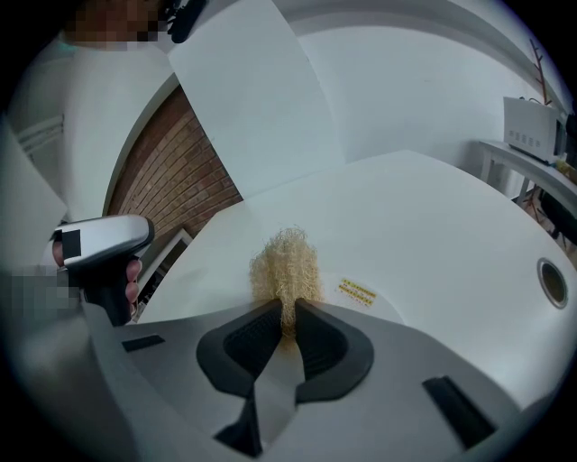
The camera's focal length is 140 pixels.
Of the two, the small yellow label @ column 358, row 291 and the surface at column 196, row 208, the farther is the surface at column 196, row 208.
